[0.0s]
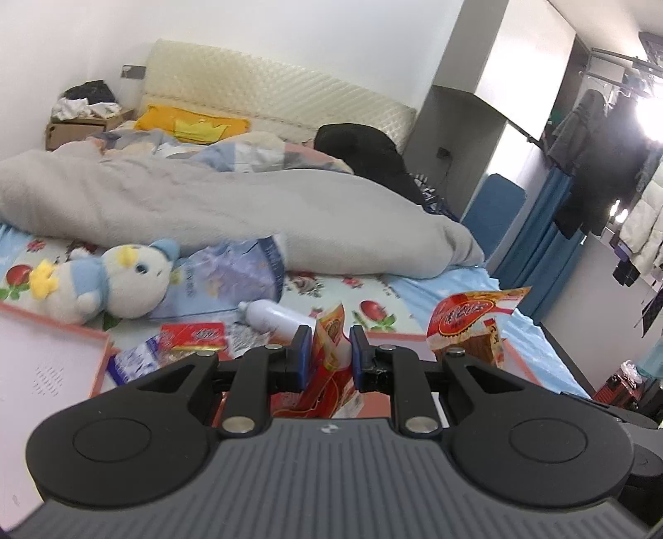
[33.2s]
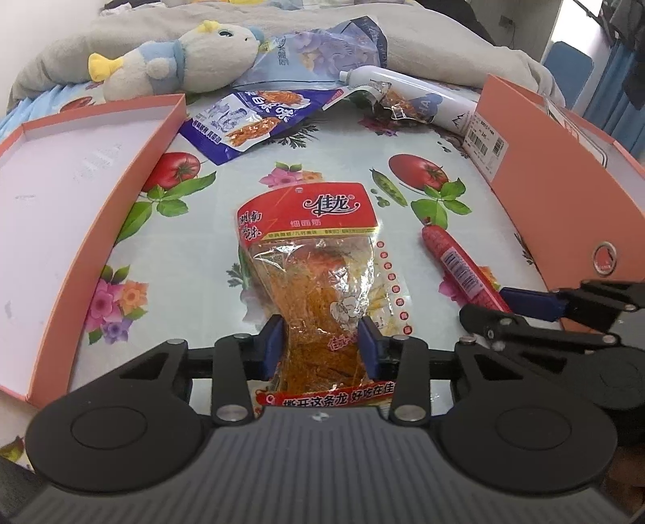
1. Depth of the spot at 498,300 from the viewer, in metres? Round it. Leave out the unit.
0.17
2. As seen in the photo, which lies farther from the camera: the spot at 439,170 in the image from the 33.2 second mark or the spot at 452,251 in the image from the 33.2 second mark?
spot at 439,170 in the image from the 33.2 second mark
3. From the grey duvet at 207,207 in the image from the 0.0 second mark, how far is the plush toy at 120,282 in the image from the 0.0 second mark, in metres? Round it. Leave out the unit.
0.34
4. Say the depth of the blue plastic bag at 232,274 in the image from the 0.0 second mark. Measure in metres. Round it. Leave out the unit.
0.52
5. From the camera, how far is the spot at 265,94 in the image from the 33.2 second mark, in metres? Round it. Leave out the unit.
0.35
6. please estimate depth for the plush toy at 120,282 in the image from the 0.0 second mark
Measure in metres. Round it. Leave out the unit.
0.38
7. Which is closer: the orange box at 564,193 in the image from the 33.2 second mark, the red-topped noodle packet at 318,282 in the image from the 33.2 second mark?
red-topped noodle packet
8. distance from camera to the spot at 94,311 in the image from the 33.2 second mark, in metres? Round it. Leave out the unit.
0.15
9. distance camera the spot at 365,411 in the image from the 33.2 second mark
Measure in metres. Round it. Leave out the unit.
0.06
